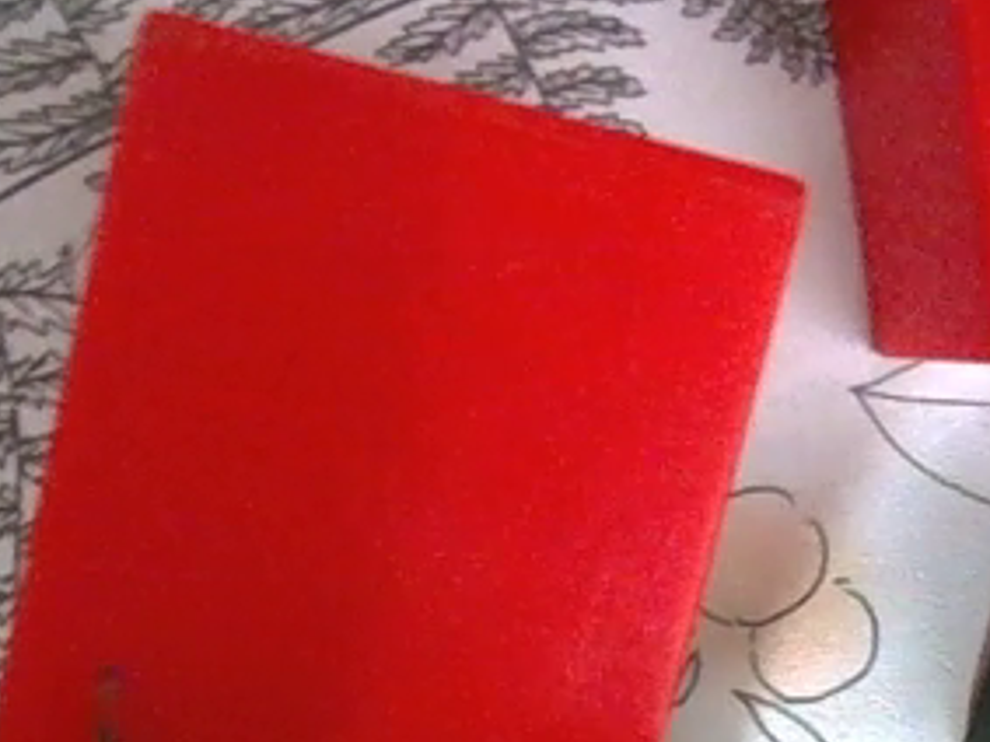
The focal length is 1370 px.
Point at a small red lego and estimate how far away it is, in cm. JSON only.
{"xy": [414, 358], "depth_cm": 6.3}
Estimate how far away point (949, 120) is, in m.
0.079
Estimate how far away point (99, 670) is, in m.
0.063
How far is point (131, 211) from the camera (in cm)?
6.1
